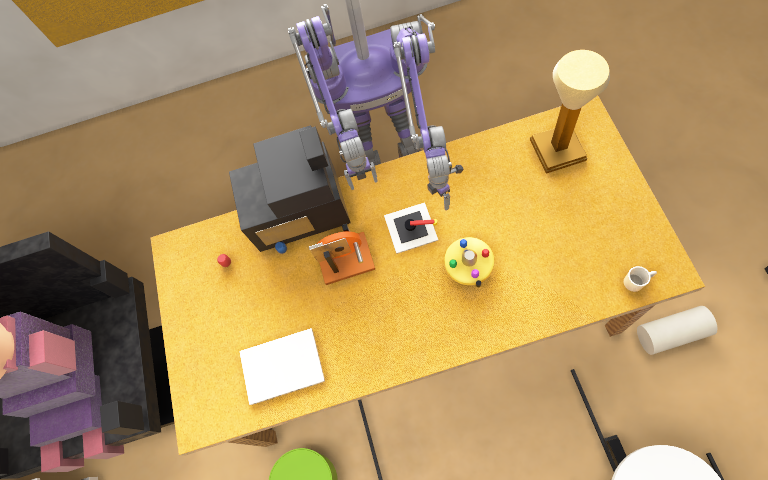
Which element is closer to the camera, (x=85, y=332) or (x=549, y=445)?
(x=85, y=332)

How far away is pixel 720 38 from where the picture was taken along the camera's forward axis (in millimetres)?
3212

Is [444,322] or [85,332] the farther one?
[85,332]

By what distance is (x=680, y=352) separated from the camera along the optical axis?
2591 mm

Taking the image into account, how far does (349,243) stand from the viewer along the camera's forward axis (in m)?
2.02

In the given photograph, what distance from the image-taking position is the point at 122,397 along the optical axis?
7.660 ft

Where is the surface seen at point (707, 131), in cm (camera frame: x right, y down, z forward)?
(174.2, -58.4, 300.0)

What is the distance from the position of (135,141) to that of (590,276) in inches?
109.68

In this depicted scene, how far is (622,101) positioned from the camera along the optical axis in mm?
3133

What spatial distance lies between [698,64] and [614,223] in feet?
5.56

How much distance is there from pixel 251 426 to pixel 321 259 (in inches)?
25.23

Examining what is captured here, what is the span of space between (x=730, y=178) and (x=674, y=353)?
1.00m

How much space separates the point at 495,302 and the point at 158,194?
2.18m

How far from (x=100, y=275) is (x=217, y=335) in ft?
2.03

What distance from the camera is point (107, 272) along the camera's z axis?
7.662 feet

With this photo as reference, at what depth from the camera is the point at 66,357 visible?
209.2cm

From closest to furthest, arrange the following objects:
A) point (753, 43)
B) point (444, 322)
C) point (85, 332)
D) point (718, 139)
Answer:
point (444, 322), point (85, 332), point (718, 139), point (753, 43)

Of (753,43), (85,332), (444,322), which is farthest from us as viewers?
(753,43)

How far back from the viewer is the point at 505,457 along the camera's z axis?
8.237ft

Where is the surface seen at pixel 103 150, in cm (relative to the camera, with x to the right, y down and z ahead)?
(-173.3, -55.3, 344.2)

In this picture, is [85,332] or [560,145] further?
[85,332]

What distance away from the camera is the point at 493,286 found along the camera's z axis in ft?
6.75

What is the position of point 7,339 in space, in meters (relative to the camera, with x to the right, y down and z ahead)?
(-1.293, 0.342, 1.914)
